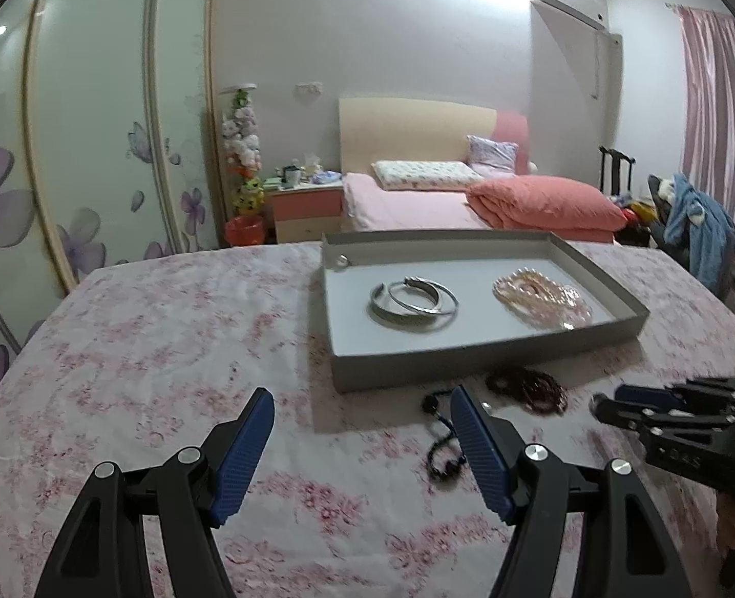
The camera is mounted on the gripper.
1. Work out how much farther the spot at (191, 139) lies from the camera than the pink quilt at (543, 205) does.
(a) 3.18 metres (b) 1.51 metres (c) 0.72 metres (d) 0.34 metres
(d)
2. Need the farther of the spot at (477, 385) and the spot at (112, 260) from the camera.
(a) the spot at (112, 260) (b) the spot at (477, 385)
(a)
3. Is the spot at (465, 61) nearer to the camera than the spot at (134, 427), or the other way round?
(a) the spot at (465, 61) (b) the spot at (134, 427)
(b)
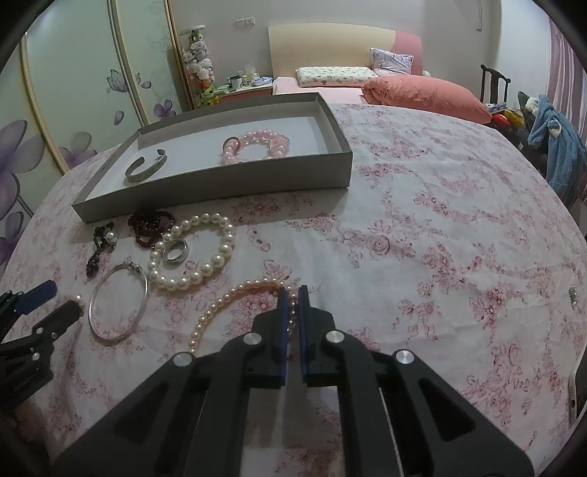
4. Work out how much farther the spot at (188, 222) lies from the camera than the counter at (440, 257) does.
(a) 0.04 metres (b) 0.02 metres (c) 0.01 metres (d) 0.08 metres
(a)
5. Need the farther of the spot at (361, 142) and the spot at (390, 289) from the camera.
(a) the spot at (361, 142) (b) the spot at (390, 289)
(a)
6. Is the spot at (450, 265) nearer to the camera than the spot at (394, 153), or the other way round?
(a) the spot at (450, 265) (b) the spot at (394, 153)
(a)
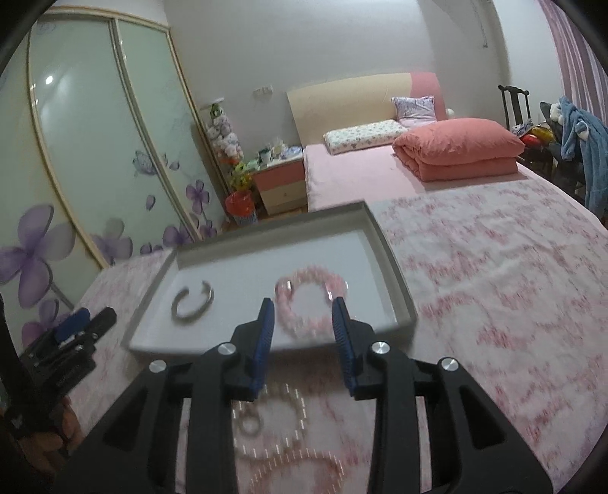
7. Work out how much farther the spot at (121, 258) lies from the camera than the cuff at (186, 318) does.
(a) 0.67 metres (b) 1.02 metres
(a)
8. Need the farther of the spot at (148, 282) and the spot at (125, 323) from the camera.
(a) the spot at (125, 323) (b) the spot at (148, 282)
(b)
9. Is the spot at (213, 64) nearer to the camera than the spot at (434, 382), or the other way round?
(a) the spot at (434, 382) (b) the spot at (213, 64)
(a)
